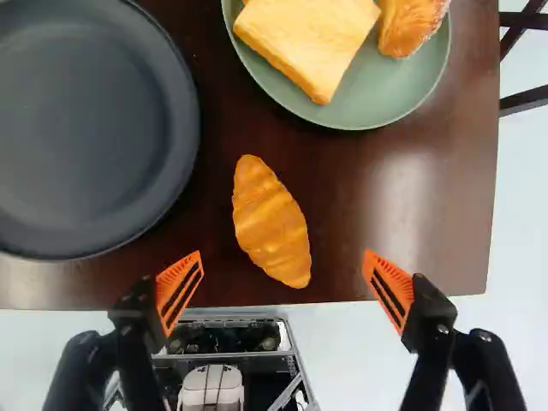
| breadth of the golden-brown croissant | 6.7 cm |
| nearer of the green plate @ (369, 107) and the black round plate @ (86, 128) | The black round plate |
| camera-to-bread slice distance | 19.2 cm |
